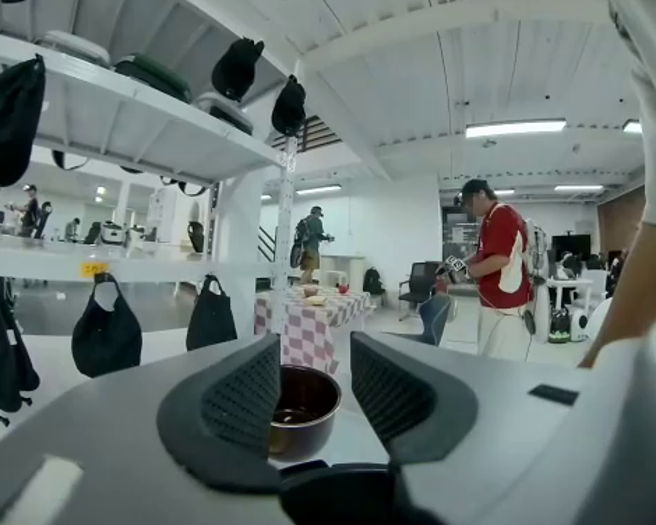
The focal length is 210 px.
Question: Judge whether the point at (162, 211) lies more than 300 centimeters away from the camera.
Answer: Yes.

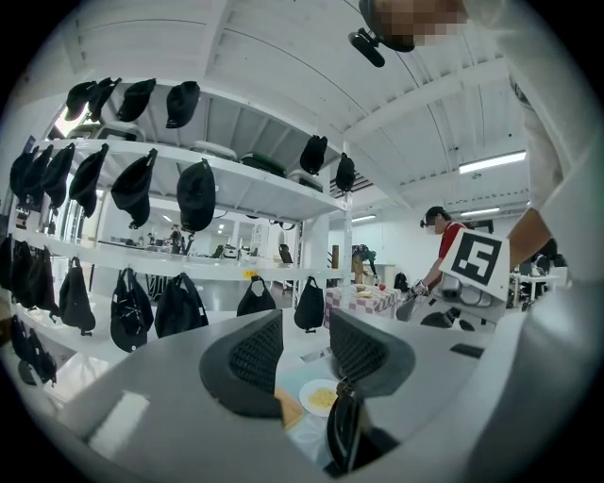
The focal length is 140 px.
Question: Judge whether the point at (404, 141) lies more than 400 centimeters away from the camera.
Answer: No.

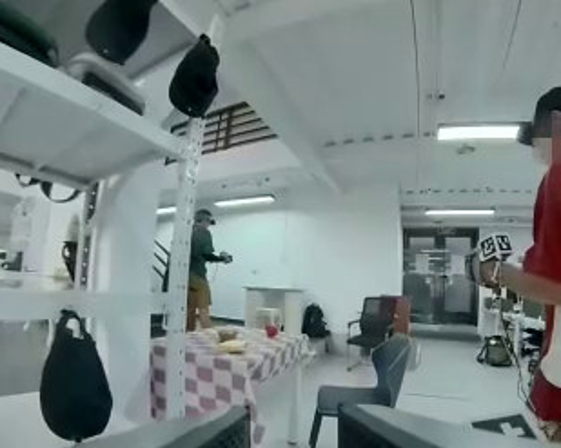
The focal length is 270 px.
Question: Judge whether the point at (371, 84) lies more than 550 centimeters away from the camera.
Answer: No.

